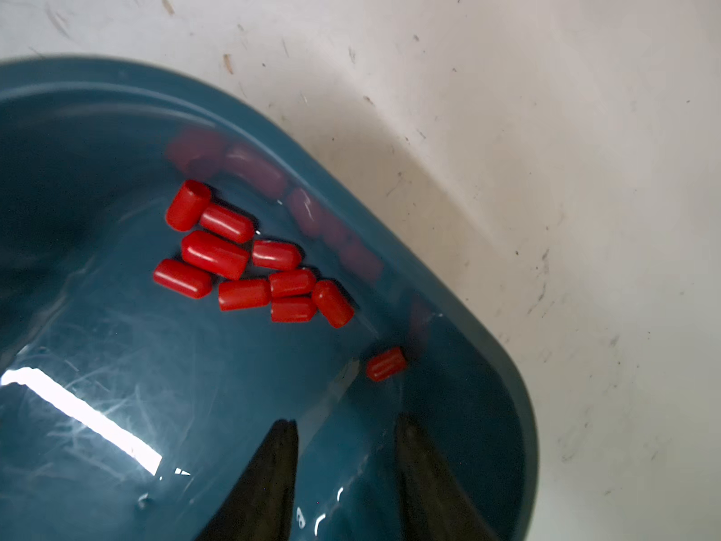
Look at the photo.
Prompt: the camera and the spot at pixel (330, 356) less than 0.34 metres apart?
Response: Yep.

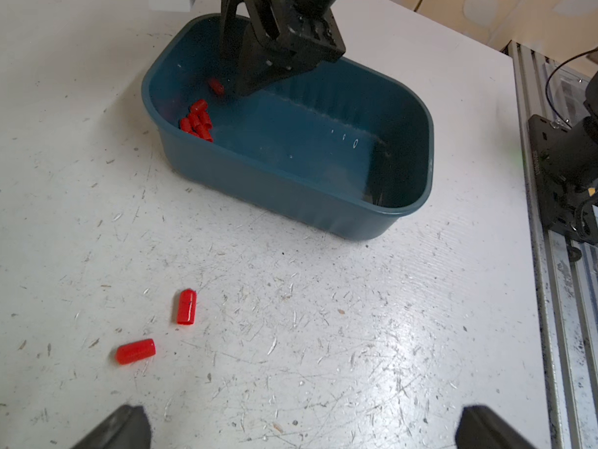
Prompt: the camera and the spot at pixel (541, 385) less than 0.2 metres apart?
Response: Nope.

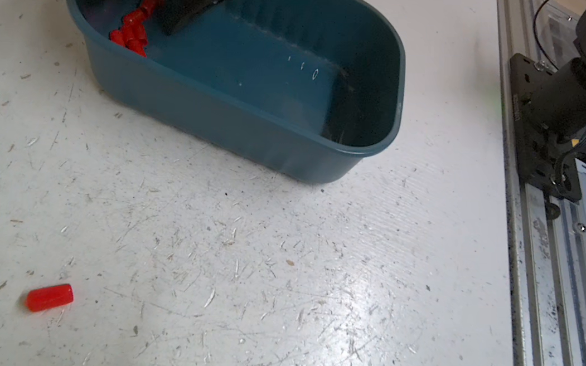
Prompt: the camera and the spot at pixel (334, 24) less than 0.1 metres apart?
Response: Nope.

